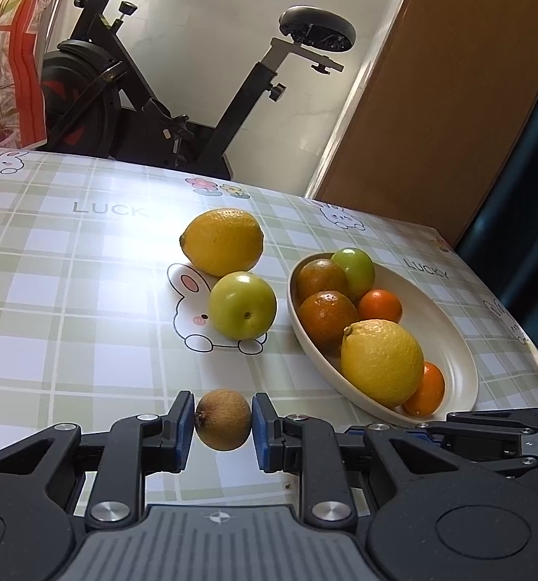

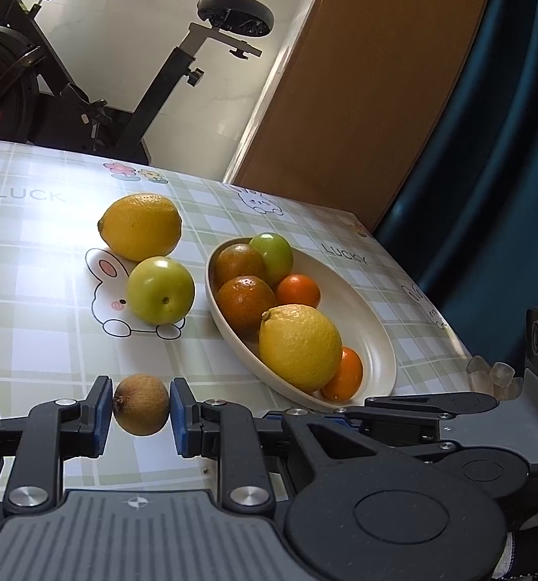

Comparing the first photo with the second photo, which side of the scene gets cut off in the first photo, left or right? right
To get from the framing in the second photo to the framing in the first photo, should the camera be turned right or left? left
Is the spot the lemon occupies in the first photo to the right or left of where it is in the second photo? right
